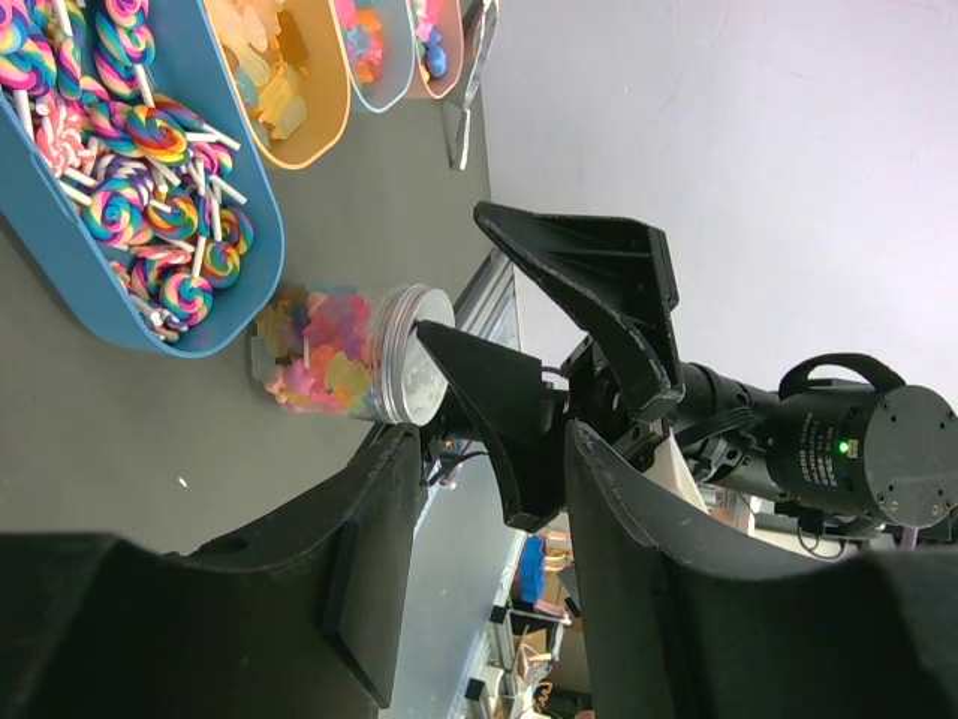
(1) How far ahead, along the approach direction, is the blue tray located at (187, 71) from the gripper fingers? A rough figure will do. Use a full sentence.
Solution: Looking down the gripper's axis, the fingertips are behind the blue tray located at (187, 71) by 18 cm.
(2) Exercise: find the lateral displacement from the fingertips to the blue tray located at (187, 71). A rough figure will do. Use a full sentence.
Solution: With respect to the gripper tips, the lateral displacement of the blue tray located at (187, 71) is 14 cm to the left.
